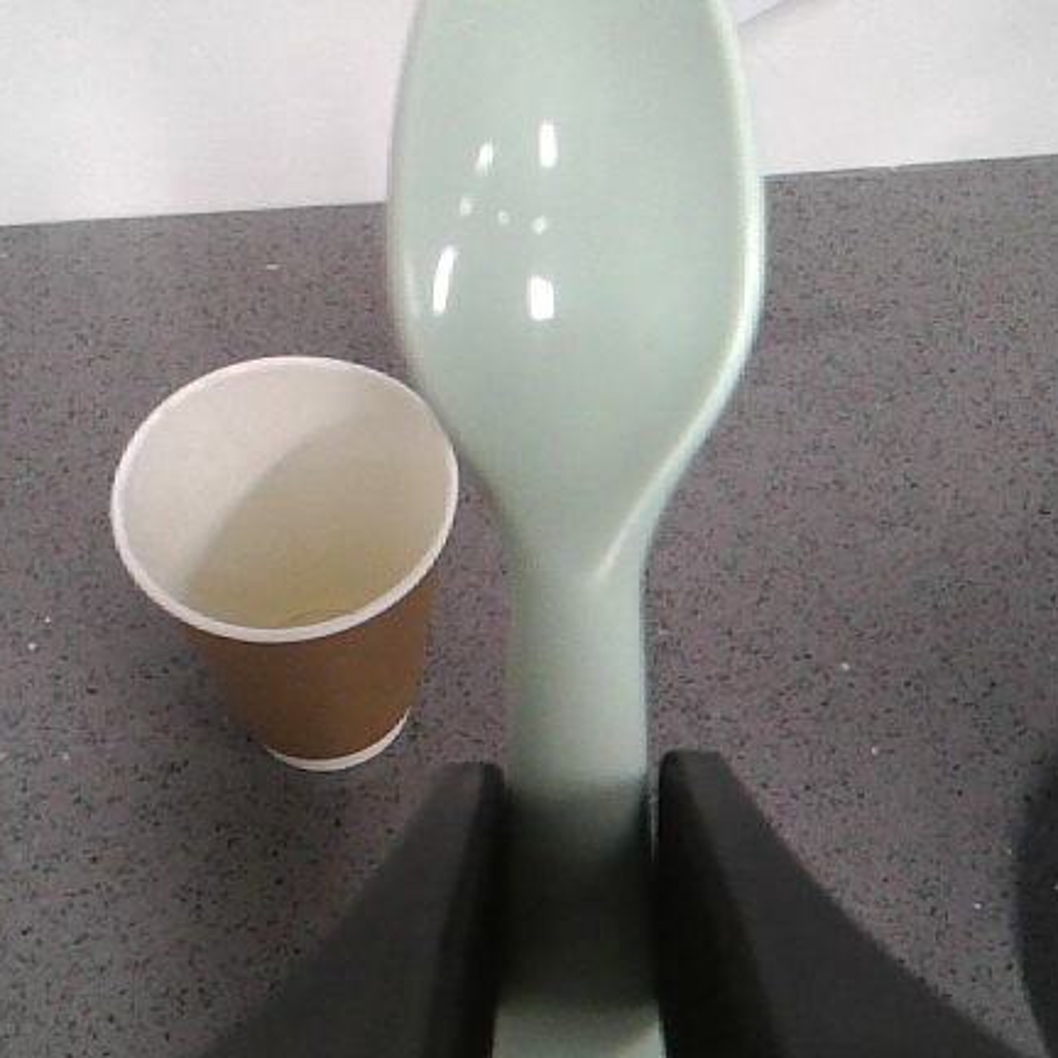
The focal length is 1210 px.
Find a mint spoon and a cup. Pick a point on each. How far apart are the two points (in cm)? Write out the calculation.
Mint spoon: pixel (574, 295), depth ≈ 11.8 cm
Cup: pixel (292, 564), depth ≈ 39.6 cm
Gap across the image ≈ 9.8 cm
Depth gap = 39.6 - 11.8 = 27.8 cm
Total distance = √(gap across the image² + depth gap²) = √(9.8² + 27.8²) = 29.5 cm
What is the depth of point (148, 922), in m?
0.37
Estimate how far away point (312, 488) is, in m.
0.37
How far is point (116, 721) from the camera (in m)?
0.41
